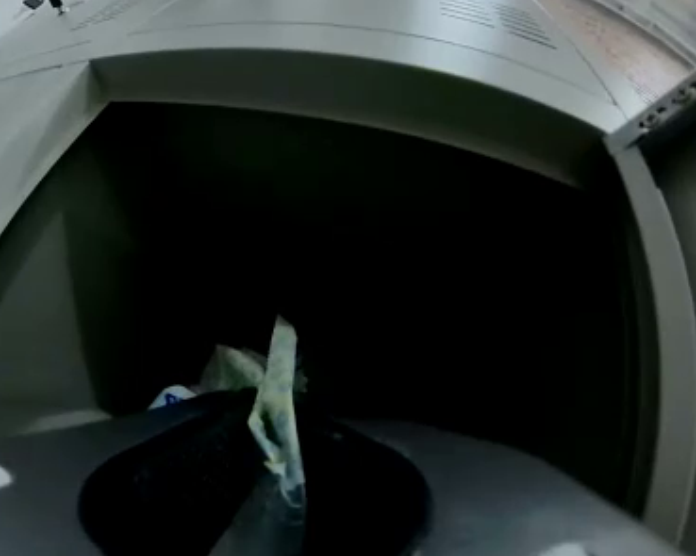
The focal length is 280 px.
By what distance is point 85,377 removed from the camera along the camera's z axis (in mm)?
154

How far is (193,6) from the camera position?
0.11 metres

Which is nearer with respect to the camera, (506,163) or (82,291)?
(506,163)

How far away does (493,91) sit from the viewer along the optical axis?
0.294 feet

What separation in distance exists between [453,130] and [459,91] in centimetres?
1.5

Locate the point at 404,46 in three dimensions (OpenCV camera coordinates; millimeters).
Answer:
(27, -89, 94)

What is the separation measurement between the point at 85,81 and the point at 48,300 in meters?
0.13

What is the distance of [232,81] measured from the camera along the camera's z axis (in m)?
0.10

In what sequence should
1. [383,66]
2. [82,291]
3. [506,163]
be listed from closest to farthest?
[383,66] < [506,163] < [82,291]

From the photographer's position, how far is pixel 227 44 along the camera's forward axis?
9.0cm

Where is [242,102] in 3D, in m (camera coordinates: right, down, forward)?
(-0.044, -0.078, 0.107)

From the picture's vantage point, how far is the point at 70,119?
0.296ft

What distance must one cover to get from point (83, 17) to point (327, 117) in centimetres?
27.4

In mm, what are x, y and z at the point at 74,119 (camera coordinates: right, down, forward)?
(-140, -84, 92)

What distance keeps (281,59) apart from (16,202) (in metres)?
0.14

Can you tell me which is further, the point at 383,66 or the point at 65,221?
the point at 65,221

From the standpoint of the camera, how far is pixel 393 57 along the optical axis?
0.295 feet

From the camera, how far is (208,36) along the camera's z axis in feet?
0.31

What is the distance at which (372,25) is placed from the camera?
101 millimetres

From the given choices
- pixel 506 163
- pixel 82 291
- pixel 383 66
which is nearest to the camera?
pixel 383 66

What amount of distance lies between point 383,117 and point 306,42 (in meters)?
0.04
